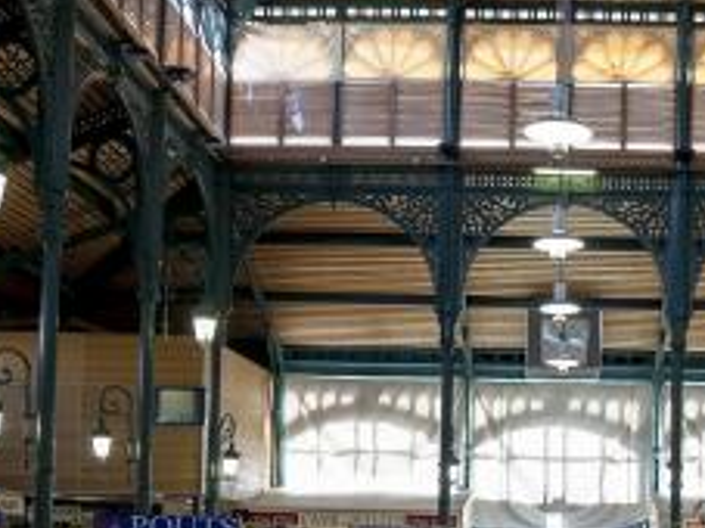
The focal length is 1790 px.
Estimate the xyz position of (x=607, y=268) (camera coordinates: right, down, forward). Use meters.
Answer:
(5.05, 0.08, 35.52)

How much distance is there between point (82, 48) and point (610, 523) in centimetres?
1860

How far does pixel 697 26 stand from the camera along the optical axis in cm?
2835

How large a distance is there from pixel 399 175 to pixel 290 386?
1371 cm

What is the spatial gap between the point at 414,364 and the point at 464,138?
13781mm

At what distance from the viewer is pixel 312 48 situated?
29229 millimetres

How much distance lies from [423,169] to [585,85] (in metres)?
2.90

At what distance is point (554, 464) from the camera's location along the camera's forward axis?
137 feet

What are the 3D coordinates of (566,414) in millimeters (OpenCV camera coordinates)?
(5004, 3531, 41842)

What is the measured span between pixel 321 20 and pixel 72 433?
937 centimetres

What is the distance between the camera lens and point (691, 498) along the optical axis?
4003 centimetres

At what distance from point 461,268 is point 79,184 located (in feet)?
20.5

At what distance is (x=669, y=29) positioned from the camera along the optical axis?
28516 millimetres

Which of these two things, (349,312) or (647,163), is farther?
(349,312)

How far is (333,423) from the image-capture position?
41708 mm

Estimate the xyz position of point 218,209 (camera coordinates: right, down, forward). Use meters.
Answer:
(-2.06, -0.84, 28.76)

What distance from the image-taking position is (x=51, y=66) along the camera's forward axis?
63.9 feet

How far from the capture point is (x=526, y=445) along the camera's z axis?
138 ft

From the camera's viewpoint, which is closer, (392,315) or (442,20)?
(442,20)

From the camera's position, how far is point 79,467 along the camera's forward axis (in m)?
33.4

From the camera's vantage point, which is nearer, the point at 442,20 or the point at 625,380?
the point at 442,20
